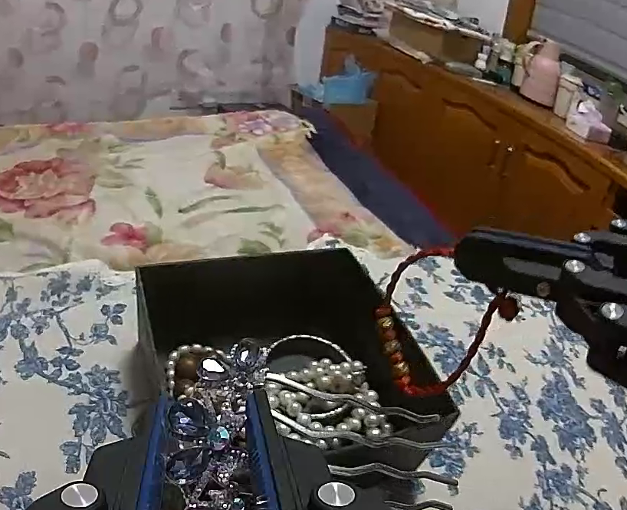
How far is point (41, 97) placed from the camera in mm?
1641

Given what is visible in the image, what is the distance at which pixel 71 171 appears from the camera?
97.5 centimetres

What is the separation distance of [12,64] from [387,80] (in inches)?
60.08

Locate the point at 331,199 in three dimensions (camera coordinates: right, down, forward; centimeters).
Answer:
(4.3, -12.7, 107.7)

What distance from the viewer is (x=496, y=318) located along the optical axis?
1.187 feet

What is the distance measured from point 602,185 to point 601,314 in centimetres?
131.1

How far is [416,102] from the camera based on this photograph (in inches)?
68.71

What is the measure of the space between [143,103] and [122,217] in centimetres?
125.4

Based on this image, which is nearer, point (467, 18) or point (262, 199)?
point (262, 199)

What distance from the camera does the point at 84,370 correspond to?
237 millimetres

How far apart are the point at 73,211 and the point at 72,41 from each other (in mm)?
1180

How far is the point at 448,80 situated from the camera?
159.9 cm

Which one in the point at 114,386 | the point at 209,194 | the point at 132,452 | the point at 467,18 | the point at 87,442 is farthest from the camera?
the point at 467,18

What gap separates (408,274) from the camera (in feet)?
1.250

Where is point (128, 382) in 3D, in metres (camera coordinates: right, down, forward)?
(-0.101, 0.070, 0.239)

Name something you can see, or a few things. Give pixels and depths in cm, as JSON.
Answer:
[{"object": "floral bedspread", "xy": [86, 202], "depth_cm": 88.0}]

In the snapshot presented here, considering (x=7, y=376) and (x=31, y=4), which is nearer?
(x=7, y=376)

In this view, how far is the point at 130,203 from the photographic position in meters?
0.911
